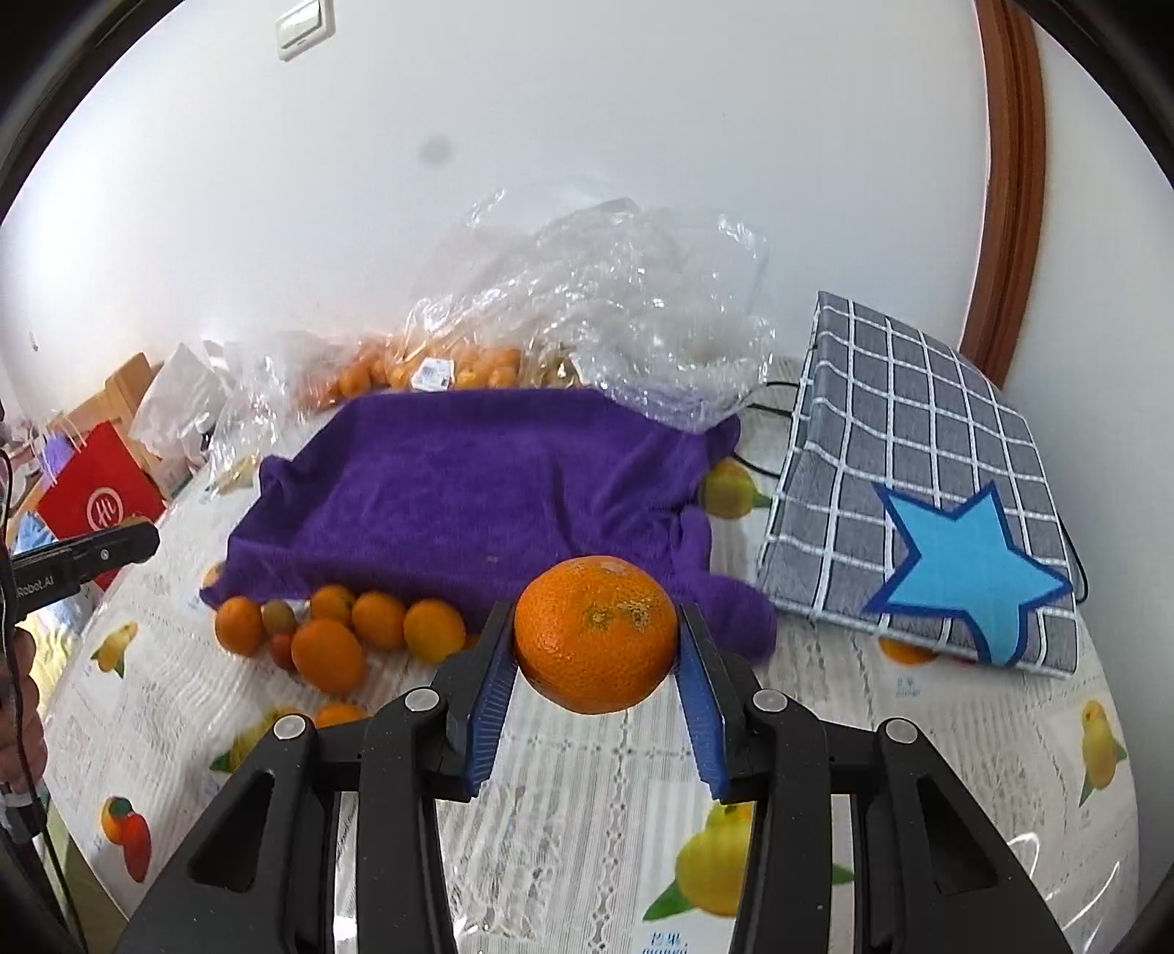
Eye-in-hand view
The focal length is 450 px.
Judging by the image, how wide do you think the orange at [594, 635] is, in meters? That'd be about 0.040 meters.
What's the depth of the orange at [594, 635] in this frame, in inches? 3.9 inches from the camera.
